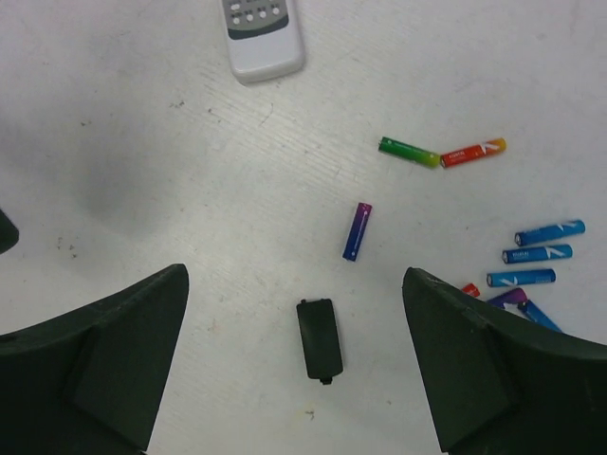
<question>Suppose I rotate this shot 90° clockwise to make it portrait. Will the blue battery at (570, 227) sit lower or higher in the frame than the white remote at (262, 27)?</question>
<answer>Lower.</answer>
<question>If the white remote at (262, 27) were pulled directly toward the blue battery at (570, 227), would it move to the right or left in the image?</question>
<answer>Right.</answer>
